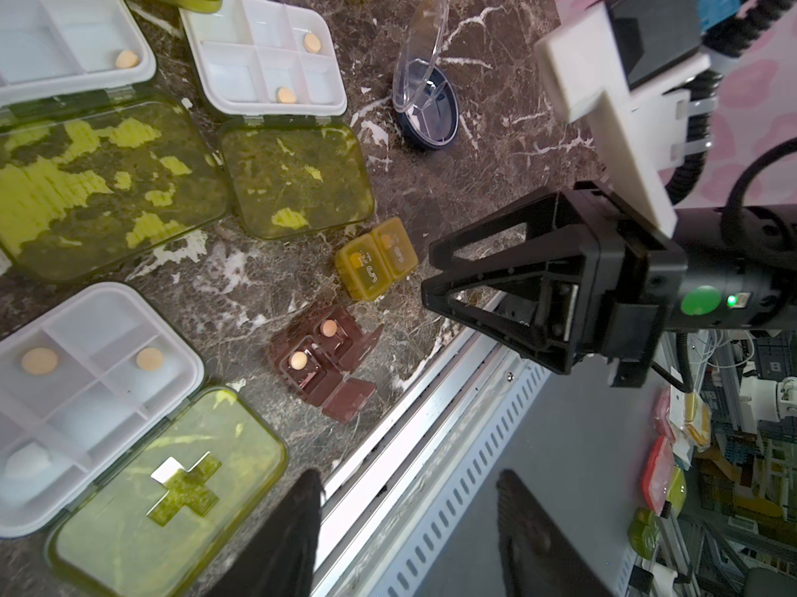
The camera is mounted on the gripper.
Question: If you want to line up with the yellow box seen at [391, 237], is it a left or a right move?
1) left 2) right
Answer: 1

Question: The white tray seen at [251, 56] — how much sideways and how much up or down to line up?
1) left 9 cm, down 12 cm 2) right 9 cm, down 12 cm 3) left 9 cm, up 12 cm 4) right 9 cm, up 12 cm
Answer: 3

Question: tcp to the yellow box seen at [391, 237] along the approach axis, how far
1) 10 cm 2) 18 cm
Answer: 2

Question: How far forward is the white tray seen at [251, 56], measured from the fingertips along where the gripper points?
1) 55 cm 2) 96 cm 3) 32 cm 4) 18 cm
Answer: 4

